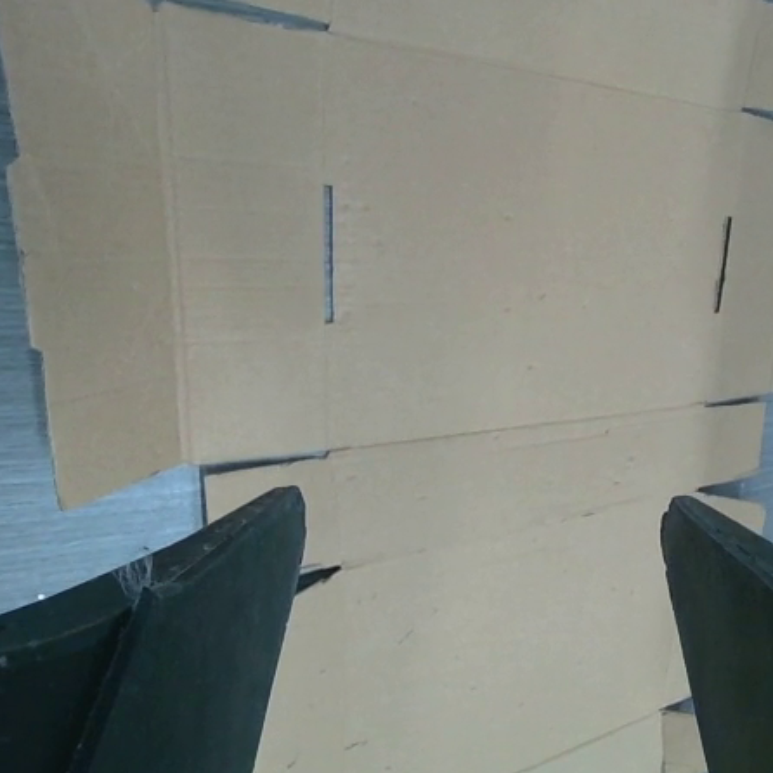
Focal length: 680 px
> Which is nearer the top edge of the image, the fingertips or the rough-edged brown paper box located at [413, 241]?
The rough-edged brown paper box located at [413, 241] is closer to the top edge than the fingertips.
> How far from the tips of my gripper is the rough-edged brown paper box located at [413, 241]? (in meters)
Close to 0.200 m.
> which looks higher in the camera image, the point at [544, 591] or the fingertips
In the camera image, the fingertips appear higher than the point at [544, 591].
